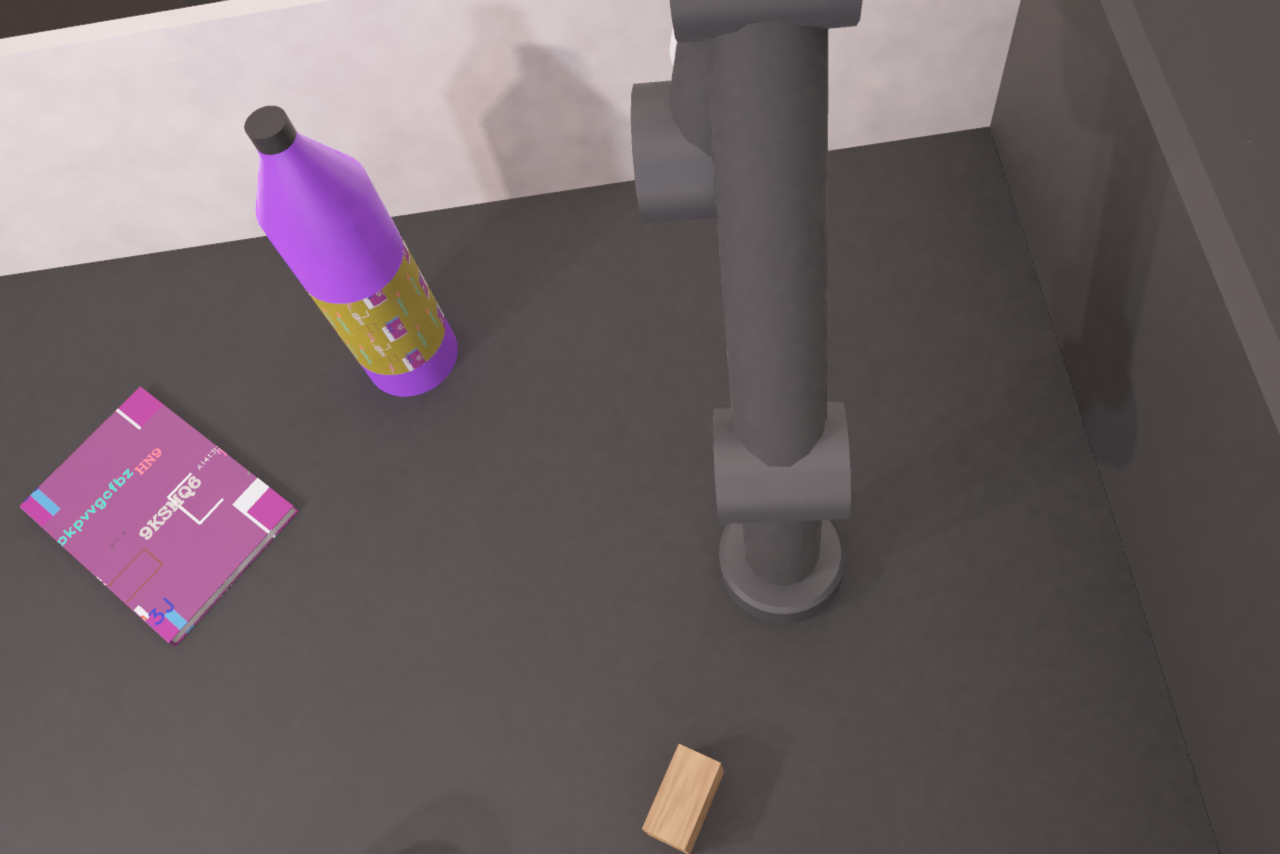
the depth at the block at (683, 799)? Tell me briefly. Looks like 72.9 cm.
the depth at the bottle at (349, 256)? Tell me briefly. Looks like 77.8 cm.
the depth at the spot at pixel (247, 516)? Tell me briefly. Looks like 91.0 cm.
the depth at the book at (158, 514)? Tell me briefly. Looks like 92.2 cm.
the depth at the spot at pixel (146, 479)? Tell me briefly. Looks like 94.0 cm.
